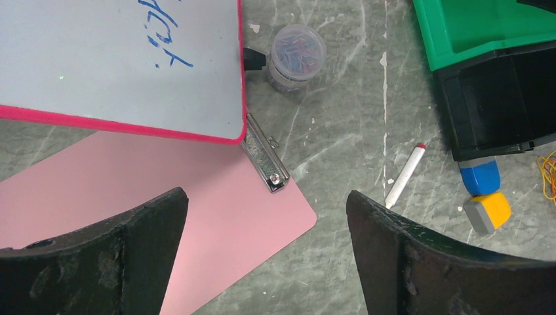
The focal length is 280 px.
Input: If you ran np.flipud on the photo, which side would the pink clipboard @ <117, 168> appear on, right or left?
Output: left
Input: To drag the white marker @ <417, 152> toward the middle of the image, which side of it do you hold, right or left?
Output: left
